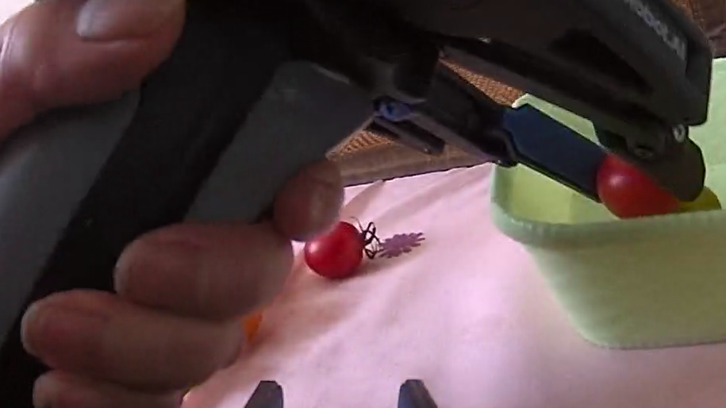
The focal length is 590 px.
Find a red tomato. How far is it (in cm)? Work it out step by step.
Pixel: (333, 255)
Opposite edges: (312, 269), (363, 237)
Span in the image = √((363 − 312)² + (269 − 237)²) = 60 px
Actual span ≈ 2.9 cm
Depth = focal length × actual span ÷ span in the image = 590 × 2.9 ÷ 60 = 28.5 cm
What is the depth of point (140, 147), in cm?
9.6
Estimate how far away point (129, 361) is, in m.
0.10
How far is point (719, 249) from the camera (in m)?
0.13
